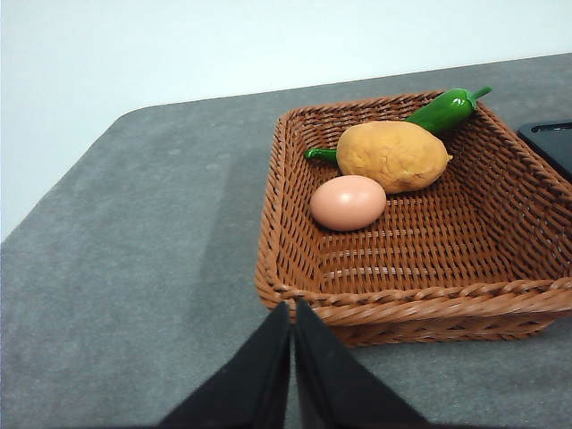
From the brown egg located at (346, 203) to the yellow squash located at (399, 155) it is 6.3 cm.
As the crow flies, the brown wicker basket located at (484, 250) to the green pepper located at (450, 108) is 14.1 cm.
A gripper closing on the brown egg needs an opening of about 5.8 cm.
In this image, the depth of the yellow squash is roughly 32.3 cm.
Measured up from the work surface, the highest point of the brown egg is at 5.1 cm.
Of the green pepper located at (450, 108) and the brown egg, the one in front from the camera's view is the brown egg.
